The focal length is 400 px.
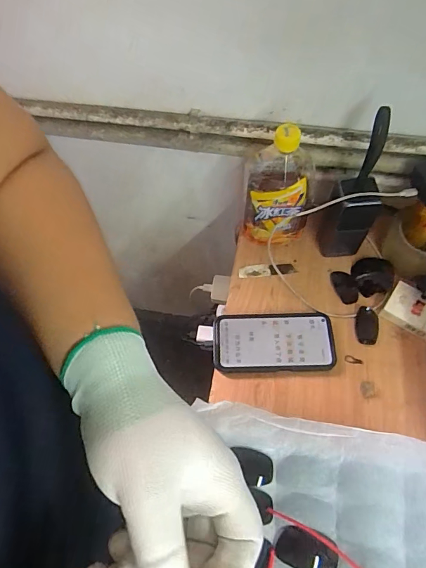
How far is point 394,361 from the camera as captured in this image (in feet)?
1.792

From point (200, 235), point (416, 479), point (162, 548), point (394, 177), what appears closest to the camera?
point (162, 548)

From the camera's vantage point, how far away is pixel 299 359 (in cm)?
53.7

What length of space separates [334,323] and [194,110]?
14.36 inches

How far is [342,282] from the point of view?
61.1 cm

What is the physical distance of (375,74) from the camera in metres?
0.481

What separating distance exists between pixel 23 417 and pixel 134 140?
0.458 metres

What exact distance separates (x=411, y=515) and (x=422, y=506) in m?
0.013

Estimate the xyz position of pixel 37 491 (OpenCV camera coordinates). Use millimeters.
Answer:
(-100, 118, 226)

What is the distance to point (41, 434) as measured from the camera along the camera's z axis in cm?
23.5

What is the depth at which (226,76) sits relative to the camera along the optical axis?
1.699 feet

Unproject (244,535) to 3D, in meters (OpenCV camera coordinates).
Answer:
(0.017, 0.134, 0.212)

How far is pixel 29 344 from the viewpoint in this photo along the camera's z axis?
10.02 inches

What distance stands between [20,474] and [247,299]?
42.1 centimetres

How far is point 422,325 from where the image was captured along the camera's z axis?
549 mm

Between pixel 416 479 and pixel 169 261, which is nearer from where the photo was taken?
pixel 416 479

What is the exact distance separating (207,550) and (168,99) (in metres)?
0.530

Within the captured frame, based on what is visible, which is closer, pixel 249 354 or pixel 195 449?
pixel 195 449

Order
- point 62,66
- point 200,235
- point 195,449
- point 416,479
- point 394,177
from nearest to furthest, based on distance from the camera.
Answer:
point 195,449
point 416,479
point 62,66
point 394,177
point 200,235

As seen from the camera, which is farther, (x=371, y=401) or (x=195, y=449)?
(x=371, y=401)

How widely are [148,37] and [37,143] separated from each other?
284 millimetres

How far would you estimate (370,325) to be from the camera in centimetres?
56.1

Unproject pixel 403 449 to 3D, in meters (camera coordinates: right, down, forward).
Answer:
(0.176, 0.153, 0.366)
